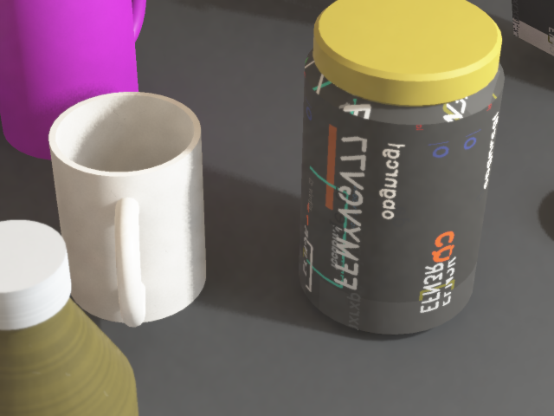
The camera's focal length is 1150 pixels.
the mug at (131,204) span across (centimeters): 6.5
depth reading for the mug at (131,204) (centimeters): 48.9
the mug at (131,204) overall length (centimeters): 10.7
